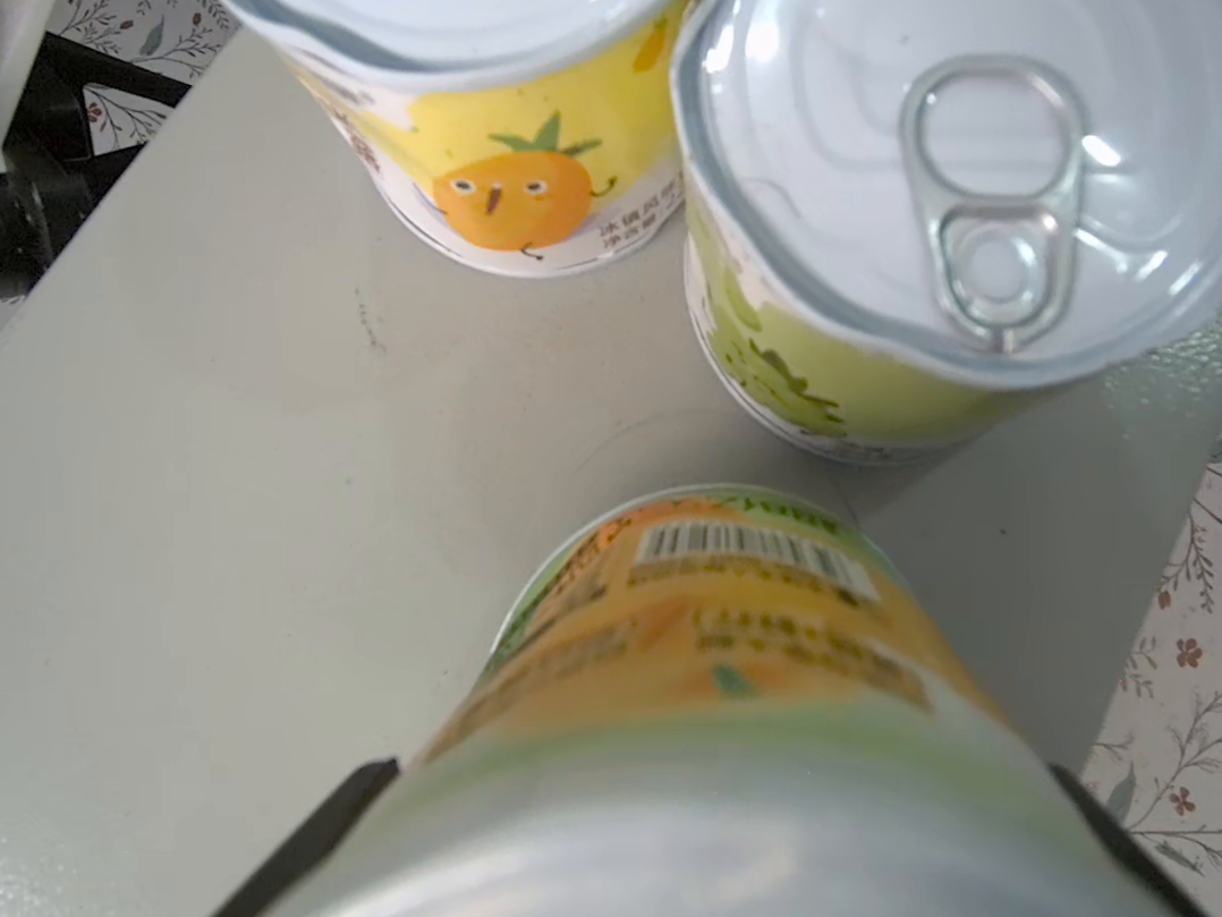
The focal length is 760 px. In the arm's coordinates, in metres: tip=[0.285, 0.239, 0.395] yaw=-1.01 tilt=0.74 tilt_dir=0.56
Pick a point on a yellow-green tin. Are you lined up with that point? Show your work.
Yellow-green tin: at (984, 207)
Spot straight below the gripper: (705, 753)
Offset right in the image ≈ 0.032 m
Offset up in the image ≈ 0.065 m
Image right, in the arm's axes = (cos(yaw), sin(yaw)) = (cos(-1.01), sin(-1.01)) = (0.532, -0.847)
Image up, in the arm's axes = (-sin(yaw), cos(yaw)) = (0.847, 0.532)
Move = offset right * image right + offset up * image up = 0.032 * (0.532, -0.847) + 0.065 * (0.847, 0.532) = (0.072, 0.007) m
Goal = tip + move = (0.285, 0.239) + (0.072, 0.007) = (0.357, 0.246) m
Length of the move = sqrt(0.072^2 + 0.007^2) = 0.072 m
Lined up (within 0.02 m)? 0.072 >= 0.02, so no
